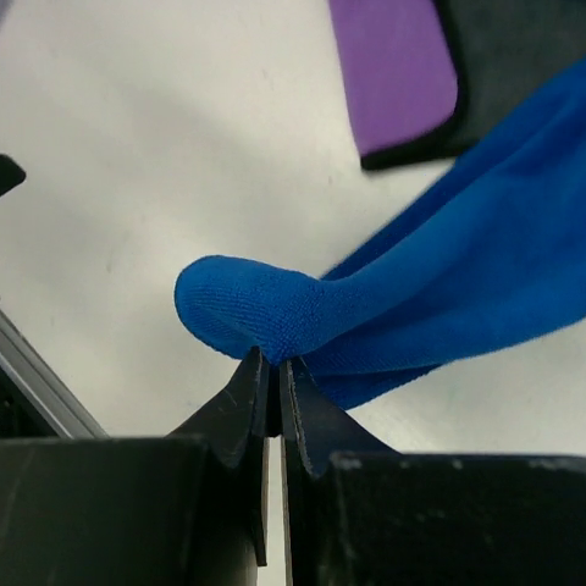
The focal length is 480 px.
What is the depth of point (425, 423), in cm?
32.9
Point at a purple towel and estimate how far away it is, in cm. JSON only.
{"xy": [401, 94], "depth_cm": 33.2}
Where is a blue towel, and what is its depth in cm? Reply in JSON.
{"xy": [534, 238], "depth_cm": 26.2}
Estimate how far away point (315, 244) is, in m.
0.358
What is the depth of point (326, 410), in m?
0.094
